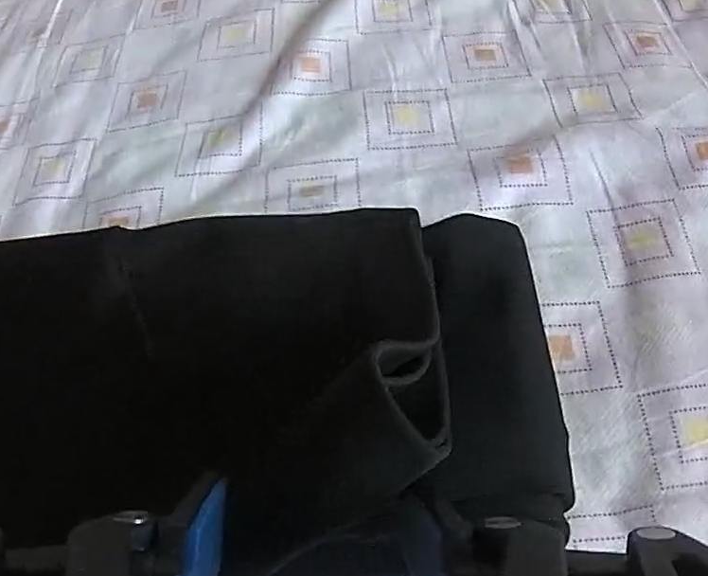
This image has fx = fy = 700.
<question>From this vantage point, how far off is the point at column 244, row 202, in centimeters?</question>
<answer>30.1 cm</answer>
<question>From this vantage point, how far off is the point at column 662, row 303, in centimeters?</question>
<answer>25.6 cm</answer>
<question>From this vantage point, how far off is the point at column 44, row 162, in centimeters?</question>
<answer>33.1 cm</answer>
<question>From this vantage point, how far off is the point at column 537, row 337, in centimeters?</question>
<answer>24.4 cm</answer>
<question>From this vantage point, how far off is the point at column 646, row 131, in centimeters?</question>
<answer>29.8 cm</answer>
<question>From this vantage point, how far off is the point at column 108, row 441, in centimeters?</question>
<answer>23.4 cm</answer>
